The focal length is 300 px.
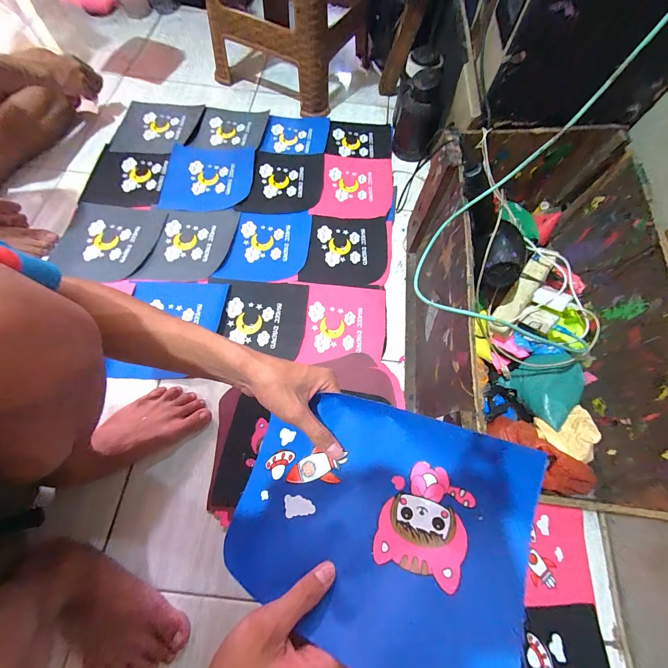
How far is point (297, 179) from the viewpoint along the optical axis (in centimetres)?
79.2

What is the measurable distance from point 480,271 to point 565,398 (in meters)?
0.265

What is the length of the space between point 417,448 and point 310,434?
0.110m

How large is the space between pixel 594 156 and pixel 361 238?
1.572ft

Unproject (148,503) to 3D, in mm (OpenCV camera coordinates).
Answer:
(-308, 281, 497)

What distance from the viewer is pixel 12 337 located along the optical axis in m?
0.159

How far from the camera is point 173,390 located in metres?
0.552

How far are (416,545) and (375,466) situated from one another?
0.241 ft

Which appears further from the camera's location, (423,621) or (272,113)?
(272,113)

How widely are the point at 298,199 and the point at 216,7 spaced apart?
2.353 feet

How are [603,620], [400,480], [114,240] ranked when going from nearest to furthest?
[400,480] < [603,620] < [114,240]

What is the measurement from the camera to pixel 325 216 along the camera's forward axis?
29.00 inches

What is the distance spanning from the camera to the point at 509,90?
0.507 metres

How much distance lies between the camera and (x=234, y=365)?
317 millimetres

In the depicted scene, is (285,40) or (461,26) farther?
(285,40)

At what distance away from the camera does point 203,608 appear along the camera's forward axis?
439mm

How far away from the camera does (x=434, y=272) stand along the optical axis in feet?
1.791

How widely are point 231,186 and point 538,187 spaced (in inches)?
28.70

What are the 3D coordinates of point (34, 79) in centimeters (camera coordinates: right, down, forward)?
(-72.4, -61.5, 72.3)

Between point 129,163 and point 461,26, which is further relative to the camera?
point 129,163

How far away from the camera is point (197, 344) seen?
32.4cm

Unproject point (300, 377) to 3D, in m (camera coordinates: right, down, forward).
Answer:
(-0.037, 0.048, 0.332)

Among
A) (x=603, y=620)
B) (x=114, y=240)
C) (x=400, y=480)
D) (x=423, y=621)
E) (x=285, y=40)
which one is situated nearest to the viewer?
(x=423, y=621)
